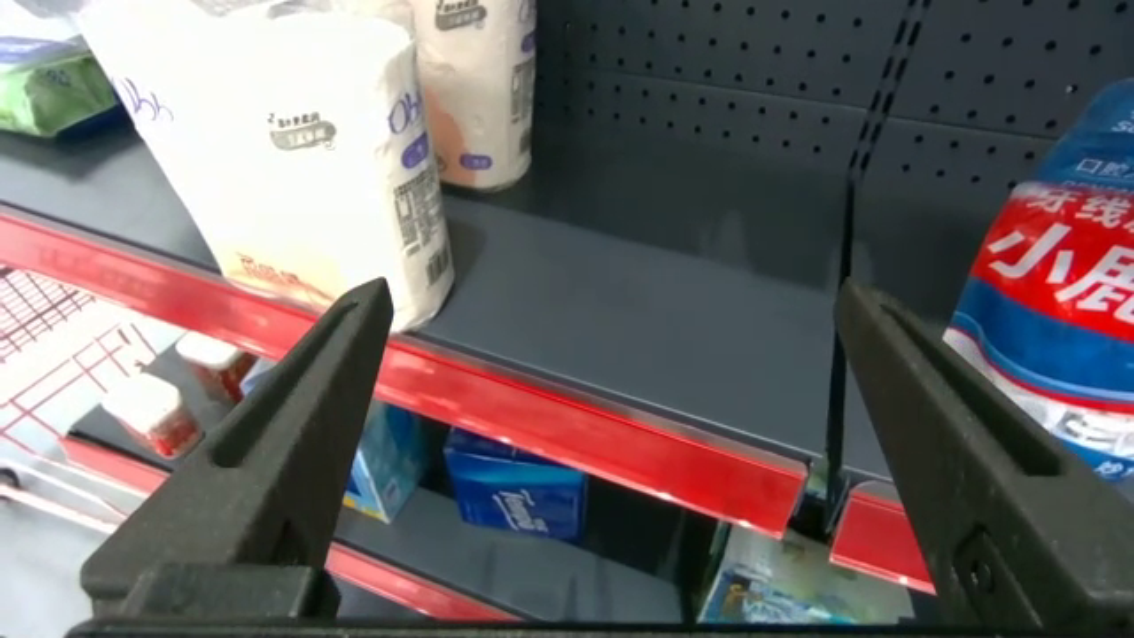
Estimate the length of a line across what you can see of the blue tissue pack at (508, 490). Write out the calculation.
True span ≈ 13.8 cm
Edge pixels: (448, 471), (581, 514)
Span in pixels = √((581 - 448)² + (514 - 471)²) = 140 px
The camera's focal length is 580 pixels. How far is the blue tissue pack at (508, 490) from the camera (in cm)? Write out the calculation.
Distance = focal length · true span / span in pixels = 580 · 13.8 / 140 = 57.2 cm
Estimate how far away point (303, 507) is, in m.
0.084
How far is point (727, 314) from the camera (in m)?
0.342
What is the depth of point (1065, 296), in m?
0.233
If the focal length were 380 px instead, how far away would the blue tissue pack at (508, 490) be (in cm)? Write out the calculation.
Distance = focal length · true span / span in pixels = 380 · 13.8 / 140 = 37.5 cm
